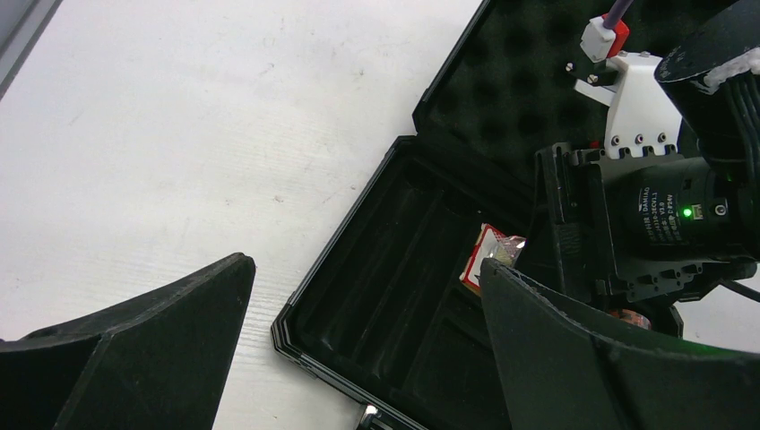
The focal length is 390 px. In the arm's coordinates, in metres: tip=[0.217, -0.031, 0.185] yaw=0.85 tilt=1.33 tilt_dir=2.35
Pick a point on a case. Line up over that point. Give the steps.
Case: pixel (378, 327)
Going straight down, the gripper lands at: (308, 326)
Offset right in the image ≈ 0.058 m
Offset up in the image ≈ 0.005 m
Image right, in the arm's axes = (cos(yaw), sin(yaw)) = (cos(0.85), sin(0.85)) = (0.660, 0.751)
Image up, in the arm's axes = (-sin(yaw), cos(yaw)) = (-0.751, 0.660)
Move = offset right · image right + offset up · image up = 0.058 · (0.660, 0.751) + 0.005 · (-0.751, 0.660) = (0.035, 0.047) m
Goal = tip + move = (0.217, -0.031) + (0.035, 0.047) = (0.252, 0.016) m
Distance to move = √(0.035² + 0.047²) = 0.059 m
Lined up before the move (within 0.02 m)? 0.059 ≥ 0.02, so no
